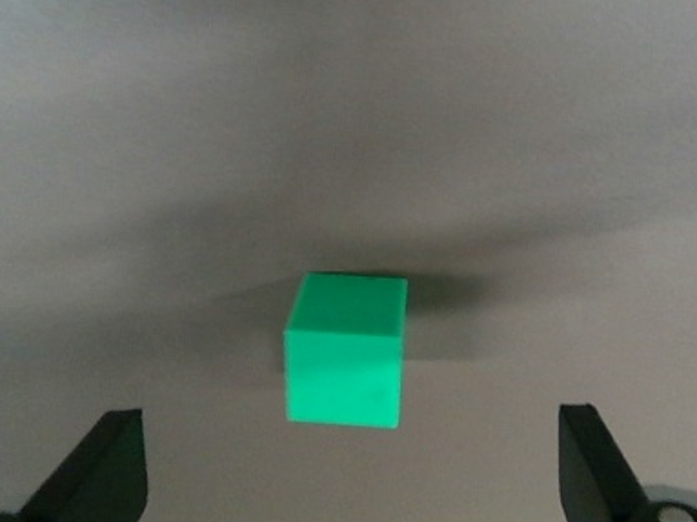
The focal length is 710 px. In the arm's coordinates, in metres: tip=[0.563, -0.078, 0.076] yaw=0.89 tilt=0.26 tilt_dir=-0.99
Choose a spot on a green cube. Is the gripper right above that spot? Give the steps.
Green cube: pixel (348, 319)
Spot straight below the gripper: (384, 254)
Gap right in the picture ≈ -0.009 m
Gap up in the picture ≈ -0.011 m
Picture right, in the arm's axes = (cos(yaw), sin(yaw)) = (cos(0.89), sin(0.89)) = (0.629, 0.777)
Picture up, in the arm's axes = (-sin(yaw), cos(yaw)) = (-0.777, 0.629)
Move = gap right · picture right + gap up · picture up = -0.009 · (0.629, 0.777) + (-0.011) · (-0.777, 0.629) = (0.003, -0.014) m
Target = tip + move = (0.563, -0.078) + (0.003, -0.014) = (0.566, -0.092) m
Length of the move = √(0.003² + (-0.014)²) = 0.014 m
Lined up (within 0.02 m)? 0.014 < 0.02, so yes
